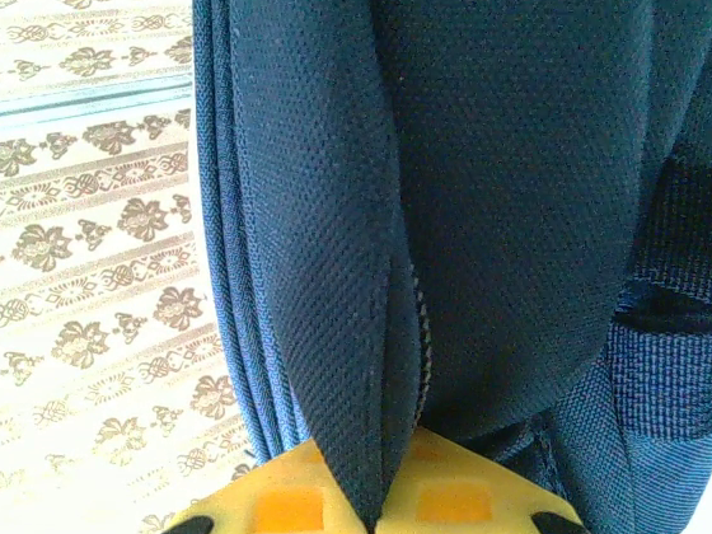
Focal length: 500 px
- For this photo, is the dark webbing strap at (703, 253) or the point at (84, 163) closer to the camera?
- the dark webbing strap at (703, 253)
- Compute the depth of the point at (698, 181) in camera coordinates. I need it in millimeters. Roughly is fine.
- 103mm
- Which of these is closer to the viewer: the point at (413, 487) or the point at (15, 252)?
- the point at (413, 487)
